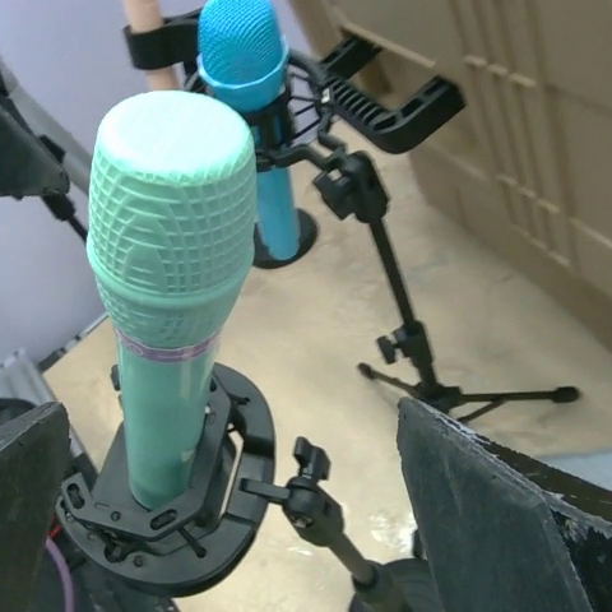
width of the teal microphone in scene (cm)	3.8
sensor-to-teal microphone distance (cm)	13.2
